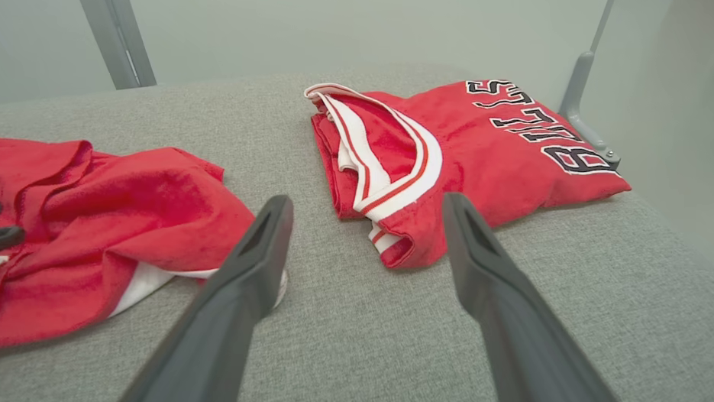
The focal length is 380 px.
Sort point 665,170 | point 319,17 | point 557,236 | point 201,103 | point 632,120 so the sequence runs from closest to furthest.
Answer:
point 557,236 < point 201,103 < point 319,17 < point 665,170 < point 632,120

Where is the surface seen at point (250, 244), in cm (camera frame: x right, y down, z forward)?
(-2.5, 1.0, 8.8)

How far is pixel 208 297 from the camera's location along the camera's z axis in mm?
74

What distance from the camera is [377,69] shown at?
0.452 meters

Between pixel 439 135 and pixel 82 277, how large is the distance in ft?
0.789

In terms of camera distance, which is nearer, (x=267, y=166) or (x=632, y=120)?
(x=267, y=166)

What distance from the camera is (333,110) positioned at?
0.289 metres

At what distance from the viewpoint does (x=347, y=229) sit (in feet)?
0.781

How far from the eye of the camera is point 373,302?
204 millimetres

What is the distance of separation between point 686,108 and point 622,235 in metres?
1.955

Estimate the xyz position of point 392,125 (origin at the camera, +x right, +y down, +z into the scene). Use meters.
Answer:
(0.027, -0.059, 0.295)

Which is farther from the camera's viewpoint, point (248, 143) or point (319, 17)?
point (319, 17)

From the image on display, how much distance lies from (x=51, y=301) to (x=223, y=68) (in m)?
0.609

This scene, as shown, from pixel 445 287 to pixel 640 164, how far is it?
152.5 cm

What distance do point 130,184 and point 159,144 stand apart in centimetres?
10.2

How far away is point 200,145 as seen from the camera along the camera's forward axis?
0.299 metres

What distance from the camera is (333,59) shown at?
73.9 cm

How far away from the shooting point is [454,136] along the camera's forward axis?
0.284 metres

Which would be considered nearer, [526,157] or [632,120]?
[526,157]

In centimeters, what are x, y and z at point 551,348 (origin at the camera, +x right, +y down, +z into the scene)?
(3.3, 2.5, 6.5)

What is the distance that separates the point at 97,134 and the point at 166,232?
0.187 m

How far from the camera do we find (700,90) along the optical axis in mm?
1765

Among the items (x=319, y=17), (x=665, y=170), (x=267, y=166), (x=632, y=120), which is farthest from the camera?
(x=632, y=120)
